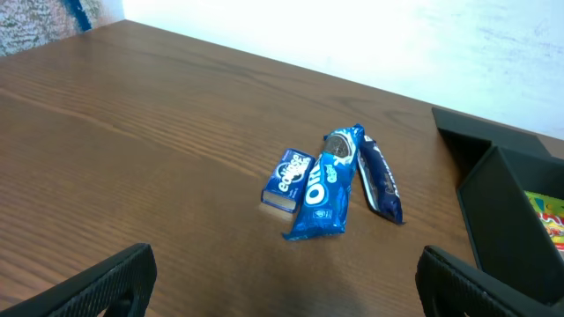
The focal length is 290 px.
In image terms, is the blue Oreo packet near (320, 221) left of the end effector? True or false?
false

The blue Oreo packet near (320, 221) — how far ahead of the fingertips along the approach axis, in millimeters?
139

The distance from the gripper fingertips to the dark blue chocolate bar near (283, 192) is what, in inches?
7.7

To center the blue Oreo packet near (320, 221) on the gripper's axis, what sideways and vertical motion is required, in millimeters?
right by 33 and down by 94

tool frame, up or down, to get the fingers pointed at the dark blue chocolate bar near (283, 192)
down

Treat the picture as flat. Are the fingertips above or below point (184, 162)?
below

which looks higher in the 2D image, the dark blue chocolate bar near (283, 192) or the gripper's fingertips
the dark blue chocolate bar near (283, 192)

